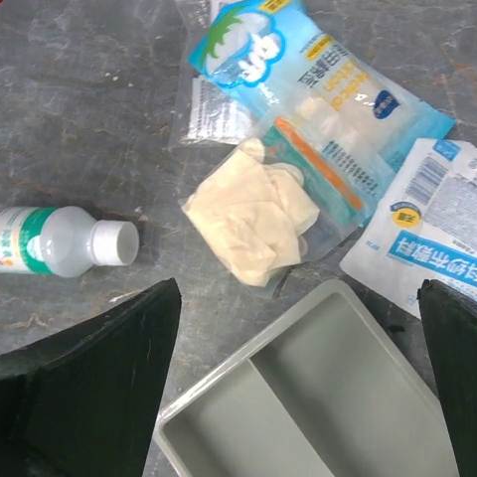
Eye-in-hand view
I need to line up with the bottle. How far sideways? Answer: Left: 153 millimeters
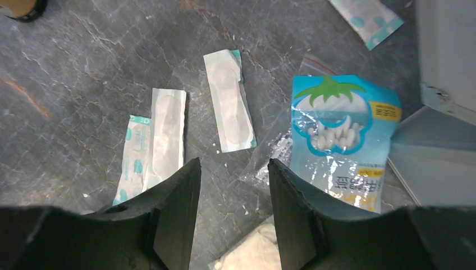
I need to line up with the blue packet at (346, 111). How far sideways? Answer: Right: 84 millimeters
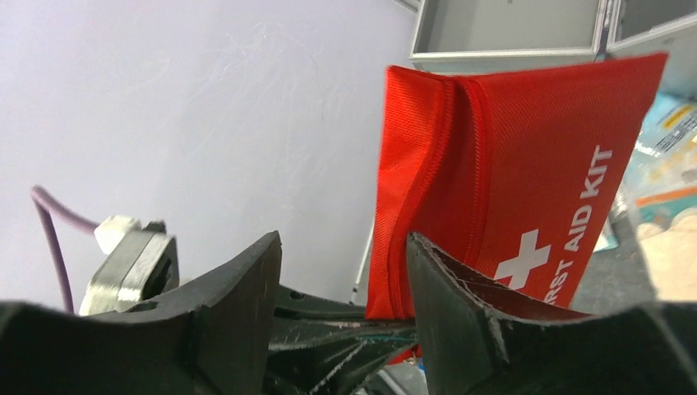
I need to line up with the white cross. How far sideways? Answer: Right: 89 millimeters
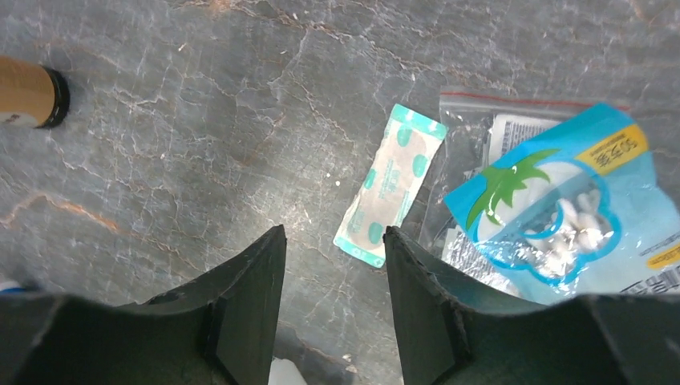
I need to line up with the bottle at (34, 87). How far sideways? Answer: Left: 197 millimeters
